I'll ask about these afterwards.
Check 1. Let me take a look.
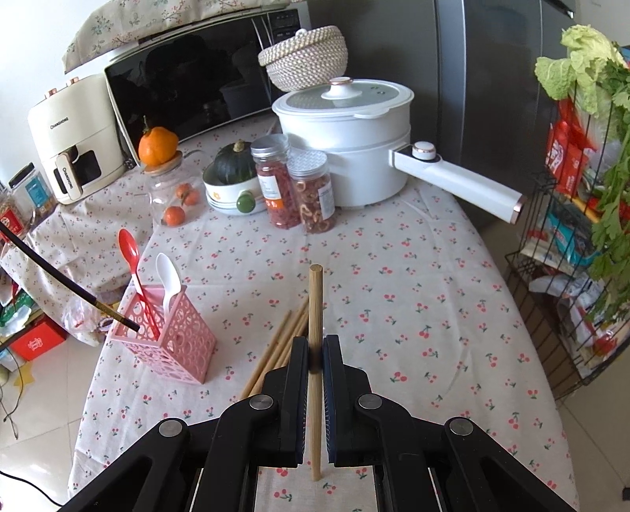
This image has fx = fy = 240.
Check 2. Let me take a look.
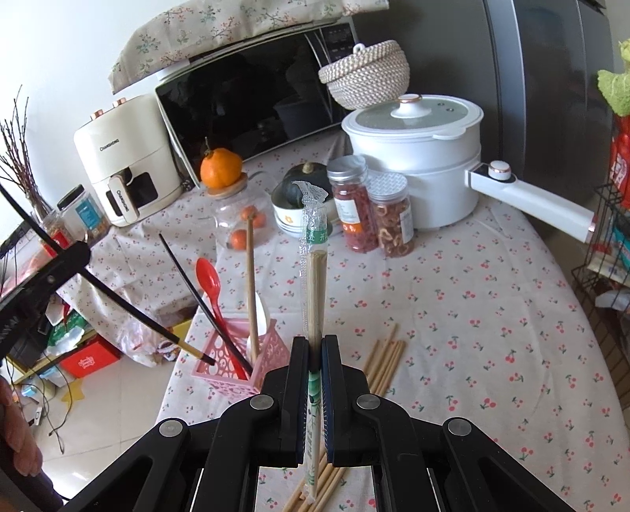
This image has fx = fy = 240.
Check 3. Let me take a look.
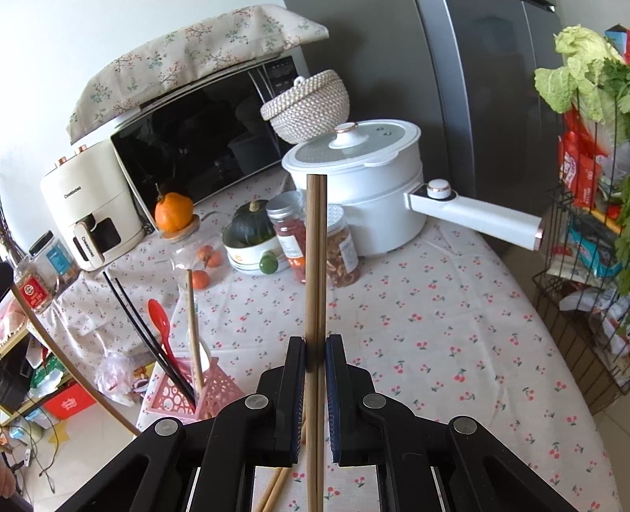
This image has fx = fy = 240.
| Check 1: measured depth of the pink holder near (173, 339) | 262 mm |
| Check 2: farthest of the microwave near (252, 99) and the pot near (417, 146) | The microwave |
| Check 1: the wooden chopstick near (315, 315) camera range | 118 mm |
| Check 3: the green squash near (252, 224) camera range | 513 mm |
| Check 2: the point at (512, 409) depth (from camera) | 229 mm |
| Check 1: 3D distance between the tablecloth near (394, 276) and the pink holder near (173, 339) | 284 mm |
